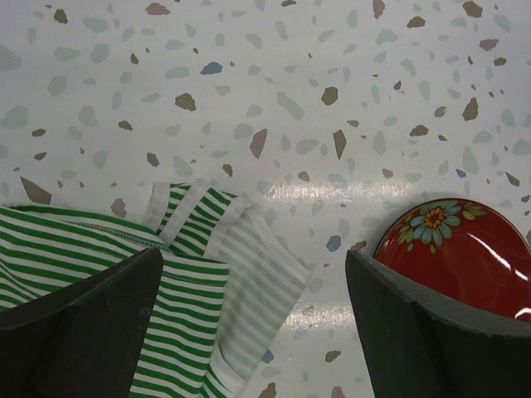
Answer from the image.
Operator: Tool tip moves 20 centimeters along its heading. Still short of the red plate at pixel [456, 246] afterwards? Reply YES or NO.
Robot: NO.
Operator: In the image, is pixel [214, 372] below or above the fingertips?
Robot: Below.
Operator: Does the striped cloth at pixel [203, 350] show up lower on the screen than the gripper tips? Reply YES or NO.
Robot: YES.
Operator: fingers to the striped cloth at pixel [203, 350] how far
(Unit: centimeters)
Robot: 15.0 centimeters.
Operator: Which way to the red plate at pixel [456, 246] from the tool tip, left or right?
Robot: Right.
